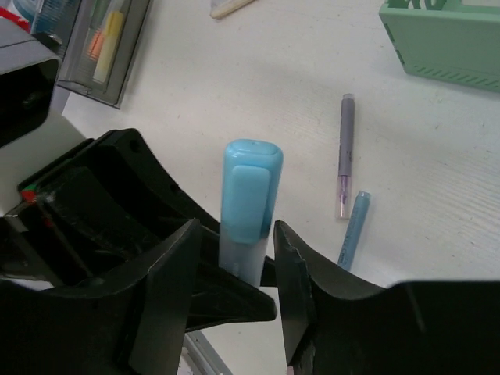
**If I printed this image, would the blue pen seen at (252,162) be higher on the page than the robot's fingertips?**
yes

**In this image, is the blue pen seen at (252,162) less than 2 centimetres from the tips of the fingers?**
no

